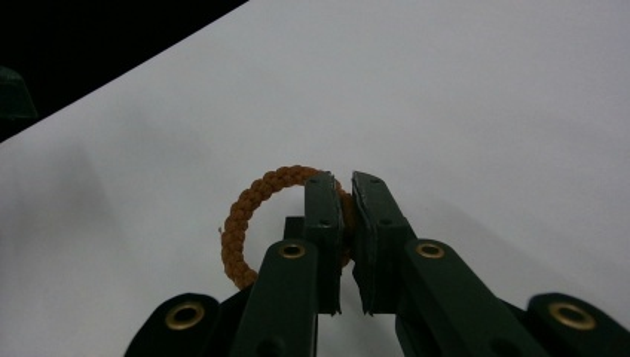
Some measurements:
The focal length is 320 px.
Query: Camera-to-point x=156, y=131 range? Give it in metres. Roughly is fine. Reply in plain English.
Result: Depth: 0.22 m.
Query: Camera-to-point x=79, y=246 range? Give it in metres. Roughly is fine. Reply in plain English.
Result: Depth: 0.17 m.
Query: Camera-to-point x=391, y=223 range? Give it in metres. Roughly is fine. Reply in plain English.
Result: Depth: 0.08 m.
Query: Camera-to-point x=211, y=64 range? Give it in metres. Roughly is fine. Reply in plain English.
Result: Depth: 0.26 m.
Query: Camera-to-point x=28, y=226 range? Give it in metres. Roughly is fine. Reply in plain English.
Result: Depth: 0.19 m.
